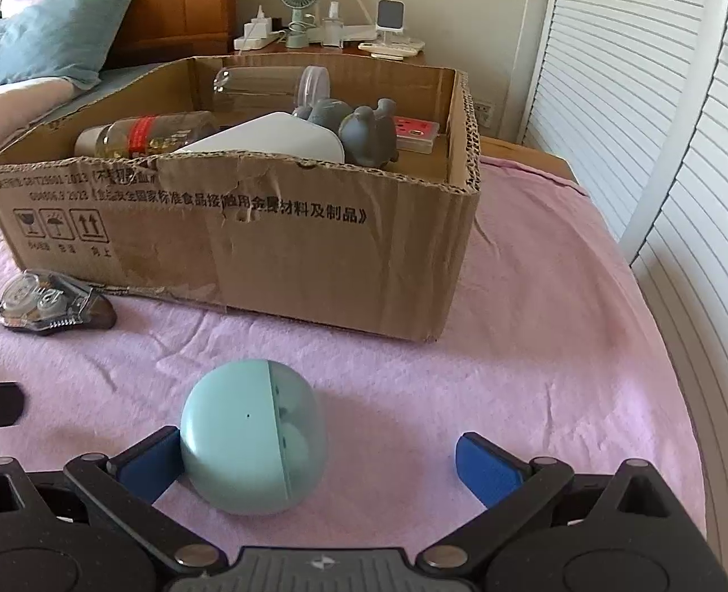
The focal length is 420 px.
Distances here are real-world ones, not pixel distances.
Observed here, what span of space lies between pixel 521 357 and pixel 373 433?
0.08 meters

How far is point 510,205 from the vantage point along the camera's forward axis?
0.957ft

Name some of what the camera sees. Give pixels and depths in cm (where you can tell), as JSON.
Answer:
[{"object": "clear tape dispenser", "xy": [49, 304]}, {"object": "pink bedsheet", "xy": [533, 356], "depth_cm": 18.9}, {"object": "open cardboard box", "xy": [279, 247], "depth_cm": 15.6}, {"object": "pale teal egg-shaped case", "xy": [252, 437], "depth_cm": 11.0}]

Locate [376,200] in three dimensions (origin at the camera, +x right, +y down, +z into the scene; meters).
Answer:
(0.004, -0.031, 0.137)

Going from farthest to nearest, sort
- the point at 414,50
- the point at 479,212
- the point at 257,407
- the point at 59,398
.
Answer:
the point at 414,50, the point at 479,212, the point at 59,398, the point at 257,407

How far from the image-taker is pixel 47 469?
0.12m

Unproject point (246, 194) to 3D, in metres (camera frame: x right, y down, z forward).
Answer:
(-0.041, -0.037, 0.143)

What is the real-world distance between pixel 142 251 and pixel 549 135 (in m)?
1.06

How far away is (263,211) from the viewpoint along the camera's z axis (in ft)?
0.48

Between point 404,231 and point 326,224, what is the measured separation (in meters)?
0.03

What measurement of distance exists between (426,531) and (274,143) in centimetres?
18.5

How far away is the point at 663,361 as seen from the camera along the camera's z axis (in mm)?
194

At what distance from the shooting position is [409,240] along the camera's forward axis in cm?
14.4

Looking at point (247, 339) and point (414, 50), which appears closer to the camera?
point (247, 339)

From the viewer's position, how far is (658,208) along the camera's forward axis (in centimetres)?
44.9

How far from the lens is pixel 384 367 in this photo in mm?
176

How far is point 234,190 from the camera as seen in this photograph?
142mm

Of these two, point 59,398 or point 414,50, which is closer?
point 59,398
